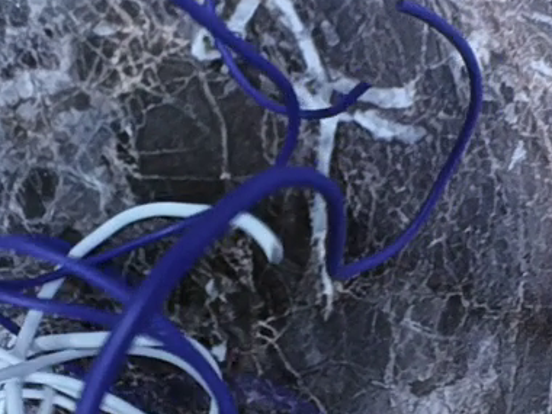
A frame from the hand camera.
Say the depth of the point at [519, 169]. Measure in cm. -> About 13.0 centimeters.
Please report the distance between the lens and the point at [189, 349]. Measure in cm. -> About 9.7 centimeters.
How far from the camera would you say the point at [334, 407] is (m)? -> About 0.116 meters.
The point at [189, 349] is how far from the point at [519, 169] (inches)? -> About 4.0 inches.
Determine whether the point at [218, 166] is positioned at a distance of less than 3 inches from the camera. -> No.
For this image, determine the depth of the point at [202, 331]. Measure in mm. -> About 105 millimeters.
